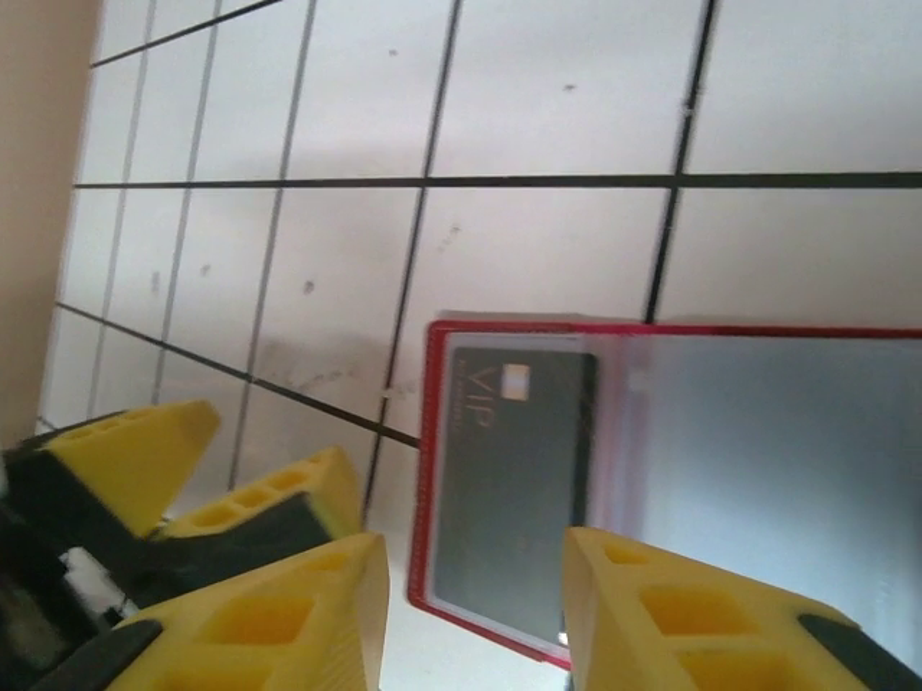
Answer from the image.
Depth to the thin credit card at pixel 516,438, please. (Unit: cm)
18.3 cm
